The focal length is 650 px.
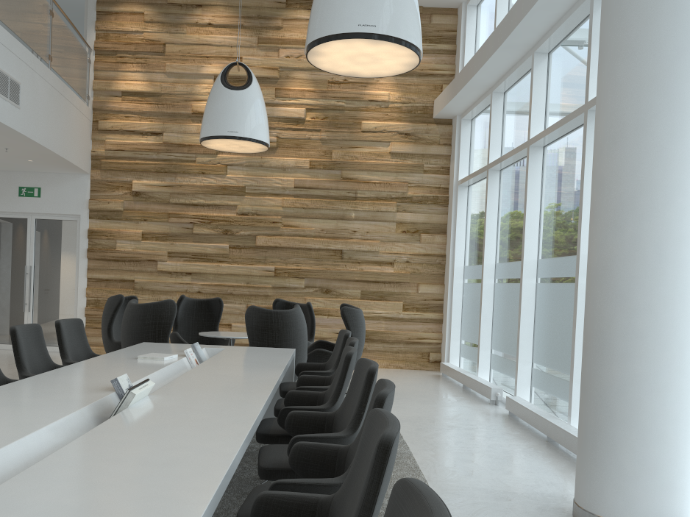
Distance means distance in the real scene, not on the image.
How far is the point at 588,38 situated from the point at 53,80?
704 centimetres

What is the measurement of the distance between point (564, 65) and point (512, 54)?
0.99 metres

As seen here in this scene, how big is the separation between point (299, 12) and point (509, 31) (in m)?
4.90

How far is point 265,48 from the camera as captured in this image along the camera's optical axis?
11.3 metres

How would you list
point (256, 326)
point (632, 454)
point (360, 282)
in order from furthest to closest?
1. point (360, 282)
2. point (256, 326)
3. point (632, 454)

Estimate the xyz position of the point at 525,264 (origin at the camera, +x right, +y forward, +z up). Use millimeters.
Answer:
(2129, 7703, -72)

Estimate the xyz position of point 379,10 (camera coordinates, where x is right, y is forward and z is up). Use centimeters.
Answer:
(24, 460, 170)

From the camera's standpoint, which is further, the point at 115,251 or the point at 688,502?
the point at 115,251

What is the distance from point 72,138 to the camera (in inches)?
403

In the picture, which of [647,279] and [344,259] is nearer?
[647,279]

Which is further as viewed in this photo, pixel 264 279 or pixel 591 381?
pixel 264 279

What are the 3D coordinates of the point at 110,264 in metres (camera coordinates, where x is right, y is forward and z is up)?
(-4.03, 11.24, -0.10)

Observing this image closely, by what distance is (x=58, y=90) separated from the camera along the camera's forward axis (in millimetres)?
9558

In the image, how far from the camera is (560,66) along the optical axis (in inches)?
291

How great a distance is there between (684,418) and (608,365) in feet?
1.65

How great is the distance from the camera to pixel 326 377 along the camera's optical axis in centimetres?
536

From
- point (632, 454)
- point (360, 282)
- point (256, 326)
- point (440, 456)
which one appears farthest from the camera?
point (360, 282)

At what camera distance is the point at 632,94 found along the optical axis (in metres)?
3.80

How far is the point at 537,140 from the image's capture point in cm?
751

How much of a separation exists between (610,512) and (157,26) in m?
10.5

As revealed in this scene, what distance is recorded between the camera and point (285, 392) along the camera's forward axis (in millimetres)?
5717

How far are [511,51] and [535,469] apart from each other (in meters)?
5.11

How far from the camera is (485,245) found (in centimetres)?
929
